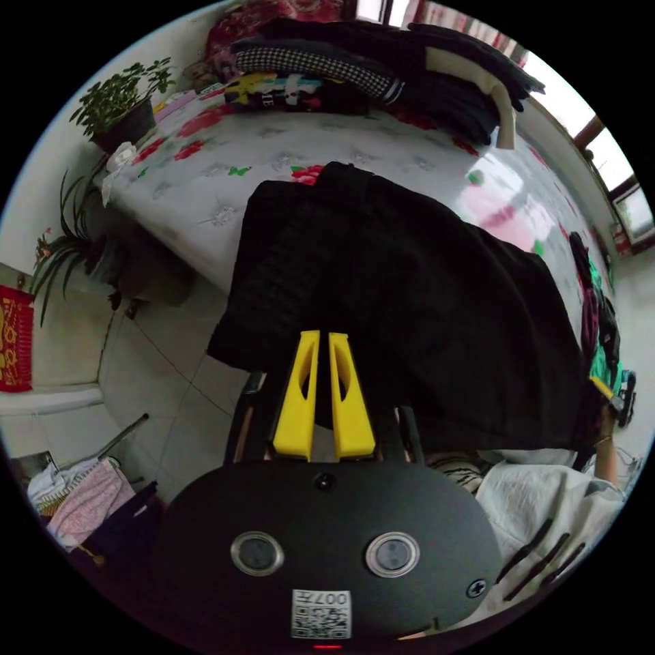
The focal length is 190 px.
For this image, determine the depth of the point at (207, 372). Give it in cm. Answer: About 117.9 cm
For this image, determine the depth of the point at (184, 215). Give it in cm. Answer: About 24.8 cm
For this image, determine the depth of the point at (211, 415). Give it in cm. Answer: About 114.2 cm
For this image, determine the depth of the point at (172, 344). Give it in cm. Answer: About 116.2 cm
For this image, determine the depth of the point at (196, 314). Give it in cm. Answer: About 121.0 cm
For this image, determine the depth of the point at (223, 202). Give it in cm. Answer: About 24.9 cm
